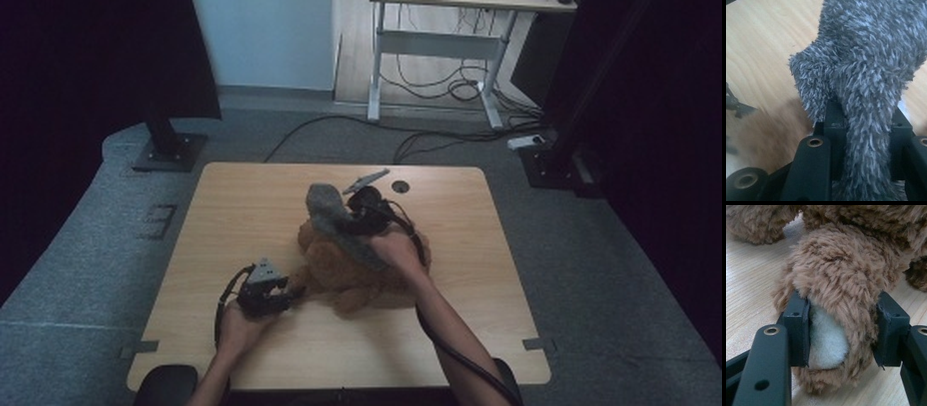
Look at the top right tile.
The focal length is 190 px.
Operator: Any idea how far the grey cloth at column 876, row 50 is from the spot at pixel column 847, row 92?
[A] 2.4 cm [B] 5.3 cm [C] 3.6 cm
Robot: [A]
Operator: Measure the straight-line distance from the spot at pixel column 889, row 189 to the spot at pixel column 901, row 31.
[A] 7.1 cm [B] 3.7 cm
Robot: [A]
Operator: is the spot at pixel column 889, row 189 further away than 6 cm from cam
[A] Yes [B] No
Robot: [A]
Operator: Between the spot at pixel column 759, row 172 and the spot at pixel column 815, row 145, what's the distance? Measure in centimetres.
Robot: 2.1 cm
